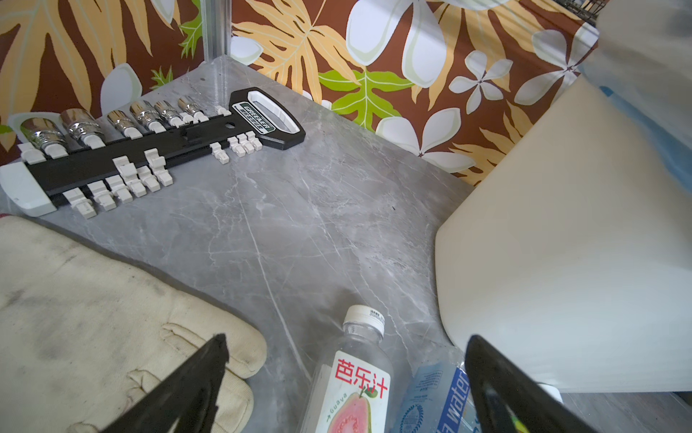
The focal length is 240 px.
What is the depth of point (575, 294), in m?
0.180
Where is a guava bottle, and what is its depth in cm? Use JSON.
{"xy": [354, 372], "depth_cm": 19.6}
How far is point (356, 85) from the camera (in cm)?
49.1
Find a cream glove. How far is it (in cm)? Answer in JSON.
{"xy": [99, 329], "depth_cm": 17.8}
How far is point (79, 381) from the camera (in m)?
0.161
